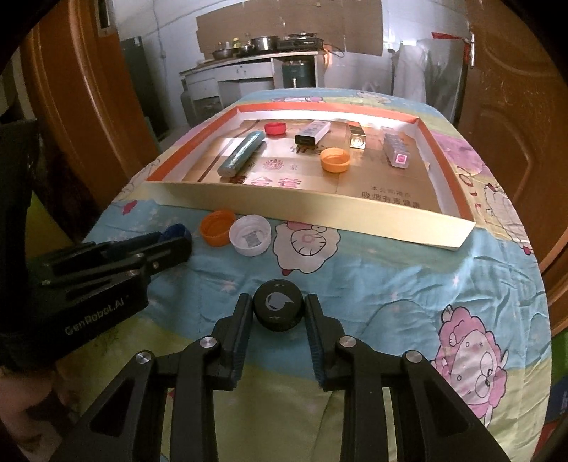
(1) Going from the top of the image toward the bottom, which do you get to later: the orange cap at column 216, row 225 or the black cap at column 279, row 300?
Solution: the black cap
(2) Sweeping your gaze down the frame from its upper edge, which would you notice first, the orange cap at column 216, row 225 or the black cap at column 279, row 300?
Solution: the orange cap
